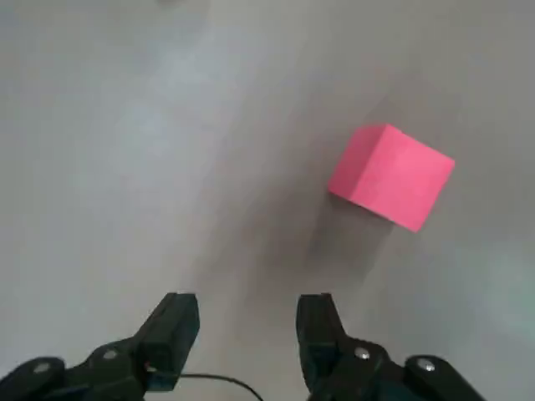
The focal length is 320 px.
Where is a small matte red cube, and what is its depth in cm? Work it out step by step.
Location: (390, 175)
Opposite edges: (373, 211), (410, 137)
Size in the image = sqrt((410 - 373)^2 + (211 - 137)^2) = 83 px
Actual size: about 5.7 cm
Distance = focal length * actual size / size in the image = 320 * 5.7 / 83 = 22.0 cm
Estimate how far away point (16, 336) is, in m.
0.273
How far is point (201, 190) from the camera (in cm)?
27.0
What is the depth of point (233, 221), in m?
0.279
